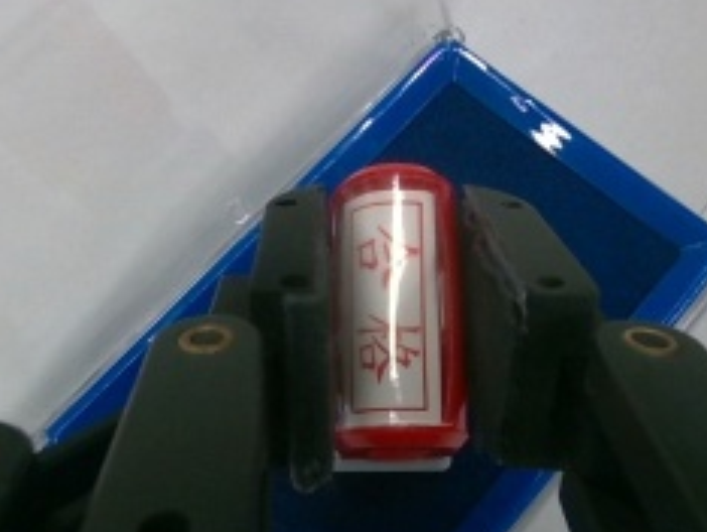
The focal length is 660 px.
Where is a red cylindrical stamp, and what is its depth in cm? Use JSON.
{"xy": [394, 222], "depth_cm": 10.6}
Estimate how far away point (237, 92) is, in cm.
17.6
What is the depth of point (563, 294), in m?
0.081
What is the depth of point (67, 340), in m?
0.158
